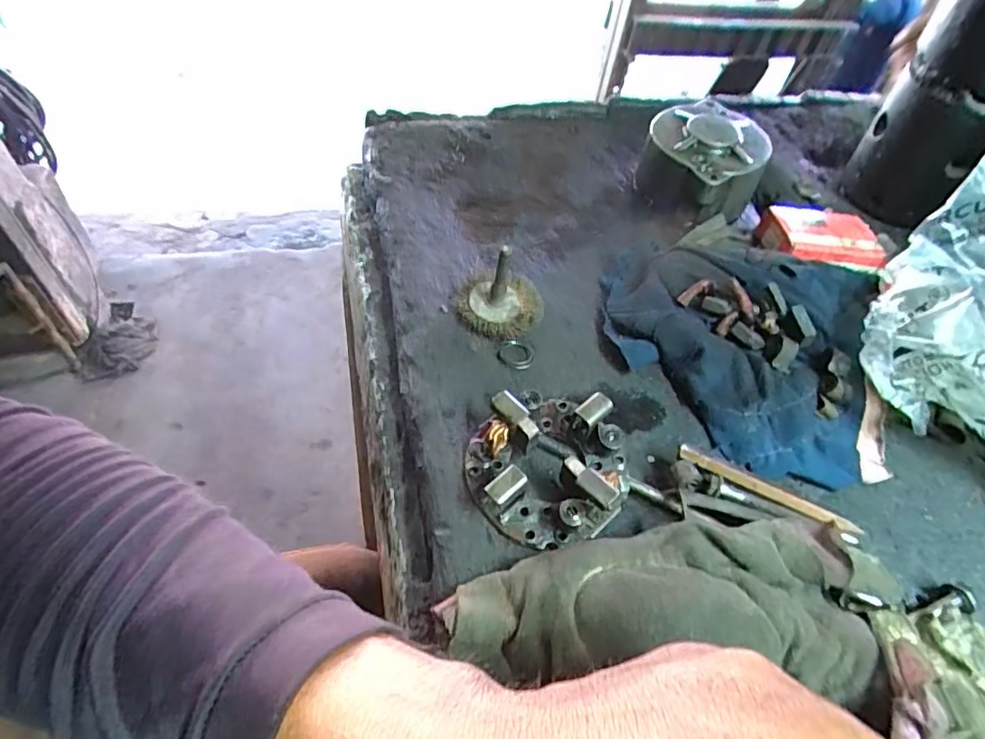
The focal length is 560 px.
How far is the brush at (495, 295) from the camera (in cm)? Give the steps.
Edge pixels: (525, 276), (472, 331)
Physical span across the view ≈ 4.0 cm
Apparent span = √((525 − 472)² + (331 − 276)²) = 76 px
Depth = focal length × physical span / apparent span = 560 × 4.0 / 76 = 29.5 cm
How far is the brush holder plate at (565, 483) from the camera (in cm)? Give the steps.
Edge pixels: (463, 471), (626, 471)
Physical span across the view ≈ 7.0 cm
Apparent span = 626 − 463 = 163 px
Depth = focal length × physical span / apparent span = 560 × 7.0 / 163 = 24.0 cm
